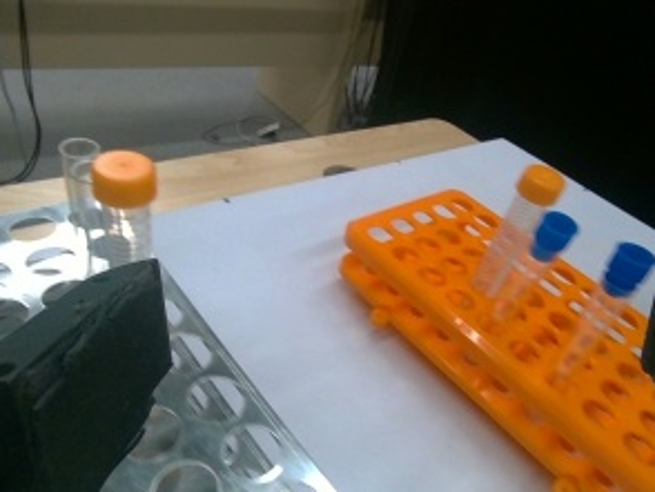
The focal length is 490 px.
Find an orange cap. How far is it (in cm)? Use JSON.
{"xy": [123, 168], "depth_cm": 16.6}
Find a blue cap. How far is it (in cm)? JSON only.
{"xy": [555, 230], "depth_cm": 20.7}
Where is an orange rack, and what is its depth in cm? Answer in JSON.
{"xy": [609, 428], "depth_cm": 23.2}
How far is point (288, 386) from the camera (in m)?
0.266
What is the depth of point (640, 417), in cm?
24.3
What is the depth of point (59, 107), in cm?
177.3
